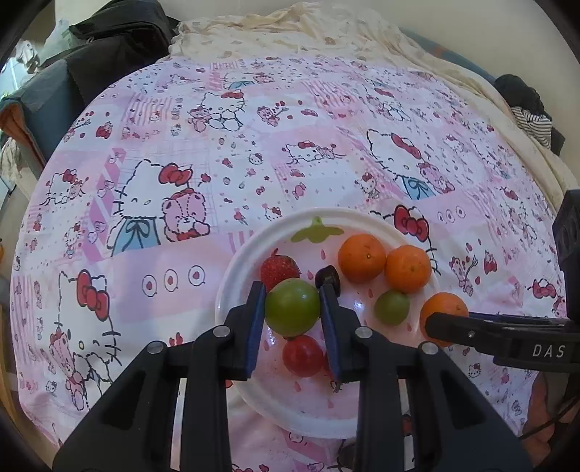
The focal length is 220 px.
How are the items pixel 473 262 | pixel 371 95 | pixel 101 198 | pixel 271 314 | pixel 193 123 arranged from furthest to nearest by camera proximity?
pixel 371 95, pixel 193 123, pixel 473 262, pixel 101 198, pixel 271 314

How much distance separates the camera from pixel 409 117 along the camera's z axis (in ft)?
1.178

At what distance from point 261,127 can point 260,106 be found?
0.205 feet

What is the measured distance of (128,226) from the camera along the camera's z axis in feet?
0.546

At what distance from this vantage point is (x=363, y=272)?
17.9 centimetres

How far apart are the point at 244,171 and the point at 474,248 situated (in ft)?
0.975

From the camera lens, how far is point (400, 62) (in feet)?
2.194

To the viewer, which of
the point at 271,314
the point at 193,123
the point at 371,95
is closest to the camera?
the point at 271,314

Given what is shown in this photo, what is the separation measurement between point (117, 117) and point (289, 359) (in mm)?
385

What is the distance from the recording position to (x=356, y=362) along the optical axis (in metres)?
0.066

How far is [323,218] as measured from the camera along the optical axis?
0.208 metres

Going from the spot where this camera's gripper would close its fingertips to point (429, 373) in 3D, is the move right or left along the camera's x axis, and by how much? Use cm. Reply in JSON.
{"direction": "right", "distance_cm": 4.4}

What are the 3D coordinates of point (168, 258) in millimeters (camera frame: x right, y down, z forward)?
(-104, 22, 167)

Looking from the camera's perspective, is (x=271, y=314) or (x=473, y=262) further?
(x=473, y=262)

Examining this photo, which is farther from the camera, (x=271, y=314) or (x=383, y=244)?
(x=383, y=244)

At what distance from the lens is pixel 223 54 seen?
556mm

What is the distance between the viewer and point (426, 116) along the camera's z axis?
0.382m

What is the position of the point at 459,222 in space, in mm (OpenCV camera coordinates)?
(215, -13, 228)

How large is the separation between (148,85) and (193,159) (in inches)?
10.48

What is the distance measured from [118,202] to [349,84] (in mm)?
470

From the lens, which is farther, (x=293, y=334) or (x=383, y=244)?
(x=383, y=244)

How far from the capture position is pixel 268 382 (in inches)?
5.42

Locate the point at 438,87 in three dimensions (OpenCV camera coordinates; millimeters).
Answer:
(538, -533, 554)

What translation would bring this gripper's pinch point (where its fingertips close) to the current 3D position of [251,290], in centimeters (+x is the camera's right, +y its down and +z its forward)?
(-2.0, -0.6, -2.1)

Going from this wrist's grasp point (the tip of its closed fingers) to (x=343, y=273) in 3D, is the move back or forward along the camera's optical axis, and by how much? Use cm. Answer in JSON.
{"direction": "forward", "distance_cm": 6.0}

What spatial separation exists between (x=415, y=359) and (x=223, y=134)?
1.007 ft

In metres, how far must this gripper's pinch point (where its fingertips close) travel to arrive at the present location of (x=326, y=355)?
0.065
